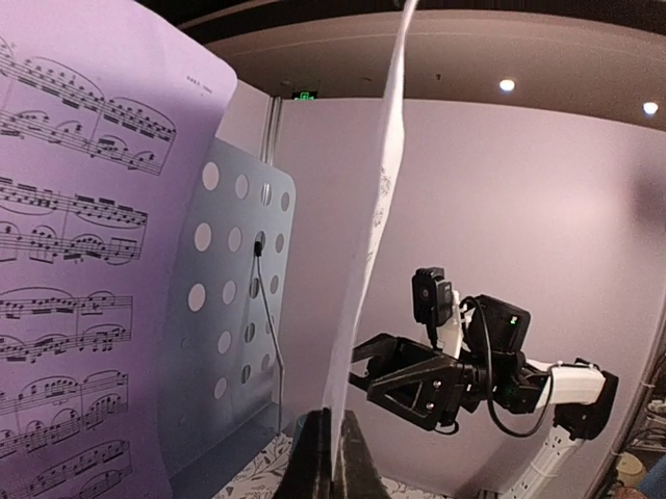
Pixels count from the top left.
Q1. What's the distance between the point at x=330, y=308 and the point at x=622, y=287 (mm)?
A1. Roughly 694mm.

Q2. How far away from the viewer does the point at x=41, y=250 sit (mm)?
A2. I'd estimate 117mm.

Q3. camera to the point at x=593, y=367 longer than camera to the point at x=185, y=355?
A3. Yes.

Q4. Let me know the depth of the point at x=211, y=430. (Unit: mm)
A4. 270mm or so.

